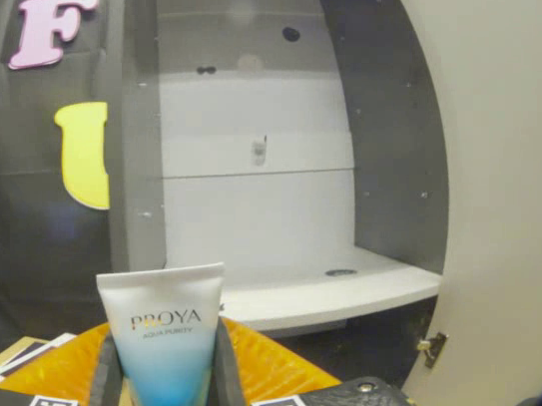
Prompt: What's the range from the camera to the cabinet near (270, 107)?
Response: About 61.2 cm.

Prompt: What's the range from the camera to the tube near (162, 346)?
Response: About 10.9 cm.

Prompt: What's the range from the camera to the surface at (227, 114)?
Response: About 59.3 cm.

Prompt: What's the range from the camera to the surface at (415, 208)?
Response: About 45.5 cm.

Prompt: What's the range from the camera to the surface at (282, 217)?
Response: About 62.4 cm.

